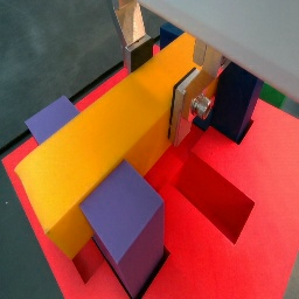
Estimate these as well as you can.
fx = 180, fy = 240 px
Work out whether the spot at pixel [150, 102] or the spot at pixel [176, 209] is the more distant one.
the spot at pixel [176, 209]

Work out whether the spot at pixel [214, 186] or the bar seen at [111, 140] is the more distant one.
the spot at pixel [214, 186]

Work out whether the spot at pixel [57, 197] or the spot at pixel [188, 198] is the more distant one.
the spot at pixel [188, 198]

What's the camera depth reading for the spot at pixel [200, 55] in centimeters? No need to be exact.
10 centimeters

Tell me the distance between the camera and the spot at pixel [144, 113]. Give it in centimeters. No need to be exact.
11 centimeters

